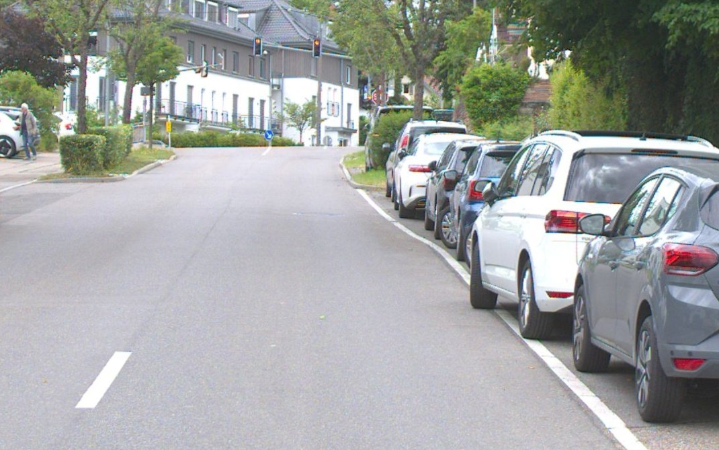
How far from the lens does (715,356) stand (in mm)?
12968

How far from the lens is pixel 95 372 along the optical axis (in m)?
15.1

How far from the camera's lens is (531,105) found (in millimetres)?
73798

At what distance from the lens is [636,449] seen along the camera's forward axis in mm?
12468

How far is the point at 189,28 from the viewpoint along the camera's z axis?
2736 inches

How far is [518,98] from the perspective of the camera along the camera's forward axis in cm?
7357

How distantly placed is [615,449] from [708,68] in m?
22.5

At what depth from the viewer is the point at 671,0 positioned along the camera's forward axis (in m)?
31.9

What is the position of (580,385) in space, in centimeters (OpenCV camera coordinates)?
(146, 105, 1525)

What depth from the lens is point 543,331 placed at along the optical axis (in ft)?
59.7

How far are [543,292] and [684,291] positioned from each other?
208 inches

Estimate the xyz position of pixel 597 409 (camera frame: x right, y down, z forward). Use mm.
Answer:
(1446, 1119, 14066)

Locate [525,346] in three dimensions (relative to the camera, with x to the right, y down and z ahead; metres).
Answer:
(1.28, 0.93, 17.75)

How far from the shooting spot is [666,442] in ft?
42.2

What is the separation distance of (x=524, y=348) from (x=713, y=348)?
4.62 m
